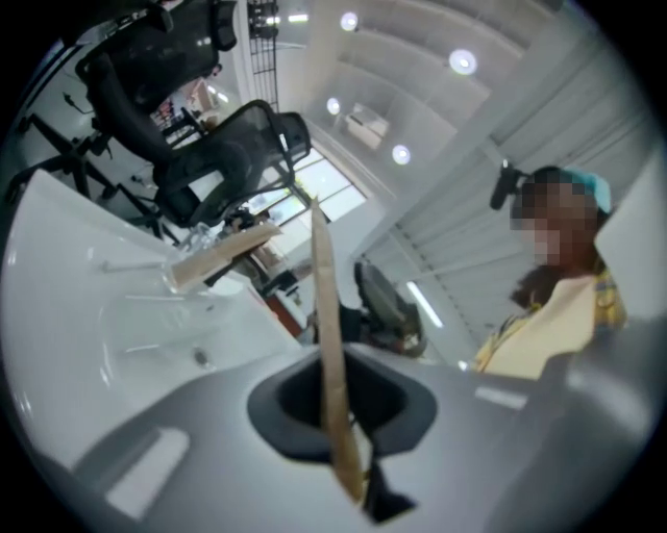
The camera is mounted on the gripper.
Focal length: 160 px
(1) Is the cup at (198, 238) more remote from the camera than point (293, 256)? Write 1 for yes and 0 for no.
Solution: 0
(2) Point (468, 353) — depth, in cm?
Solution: 248.8
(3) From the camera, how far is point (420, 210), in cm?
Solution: 200.0
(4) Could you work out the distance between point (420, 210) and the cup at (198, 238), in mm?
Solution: 2418
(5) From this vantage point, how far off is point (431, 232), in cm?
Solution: 207.3
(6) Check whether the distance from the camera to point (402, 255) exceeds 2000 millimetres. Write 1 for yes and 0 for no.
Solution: 1
